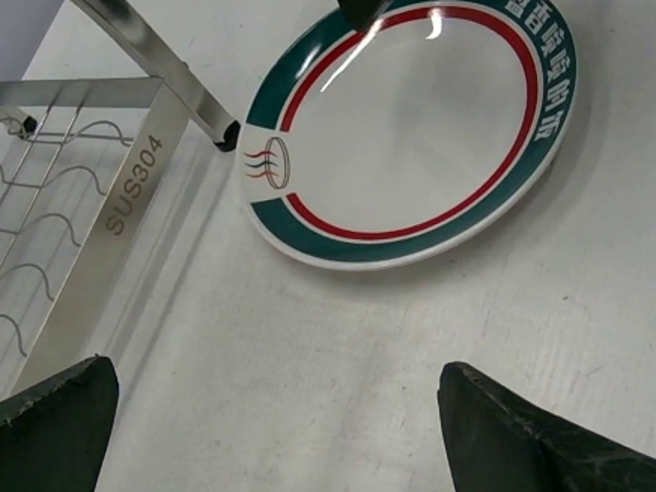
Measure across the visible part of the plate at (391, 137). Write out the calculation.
Actual size: about 19.4 cm
Edges: (245, 193), (573, 51)
Apparent size = sqrt((573 - 245)^2 + (193 - 51)^2) = 357 px
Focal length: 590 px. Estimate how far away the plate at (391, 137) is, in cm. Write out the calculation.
Distance = focal length * actual size / apparent size = 590 * 19.4 / 357 = 32.1 cm
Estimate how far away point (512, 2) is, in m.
0.323
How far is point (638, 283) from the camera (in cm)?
25.9
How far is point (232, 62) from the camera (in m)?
0.453
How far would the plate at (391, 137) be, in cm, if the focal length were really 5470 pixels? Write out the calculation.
Distance = focal length * actual size / apparent size = 5470 * 19.4 / 357 = 297.2 cm
